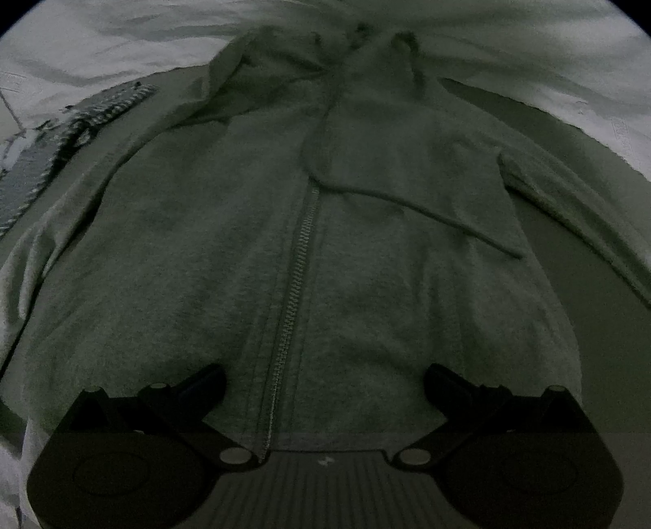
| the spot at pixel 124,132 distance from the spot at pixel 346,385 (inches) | 14.5 |
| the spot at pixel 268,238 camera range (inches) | 6.8 |
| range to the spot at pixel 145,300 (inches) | 6.0 |
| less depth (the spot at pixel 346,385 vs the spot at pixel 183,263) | spot at pixel 346,385 |
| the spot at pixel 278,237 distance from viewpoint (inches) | 6.9 |
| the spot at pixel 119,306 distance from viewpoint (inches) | 5.9 |
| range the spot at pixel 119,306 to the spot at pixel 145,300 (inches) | 0.8 |
